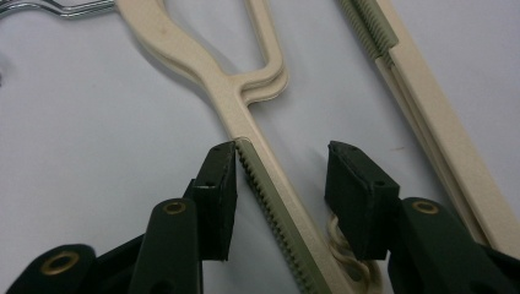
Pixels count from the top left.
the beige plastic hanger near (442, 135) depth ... 10.2 centimetres
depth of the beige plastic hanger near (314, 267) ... 8.9 centimetres
